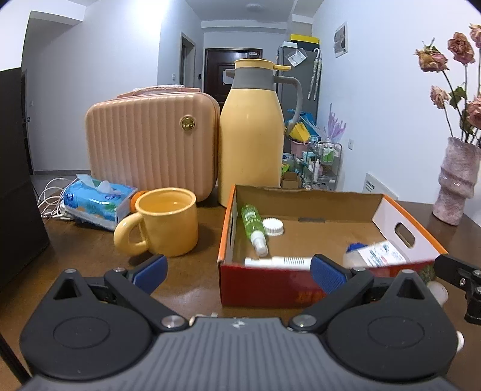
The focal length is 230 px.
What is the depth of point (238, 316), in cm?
23.4
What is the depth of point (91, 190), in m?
0.362
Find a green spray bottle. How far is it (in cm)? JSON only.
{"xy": [253, 224], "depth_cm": 36.9}
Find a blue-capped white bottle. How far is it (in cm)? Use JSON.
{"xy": [374, 254], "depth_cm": 25.7}
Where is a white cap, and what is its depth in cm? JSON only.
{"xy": [273, 226], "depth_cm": 38.7}
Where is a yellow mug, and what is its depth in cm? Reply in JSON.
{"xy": [167, 221], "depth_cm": 29.8}
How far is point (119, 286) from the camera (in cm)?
7.5
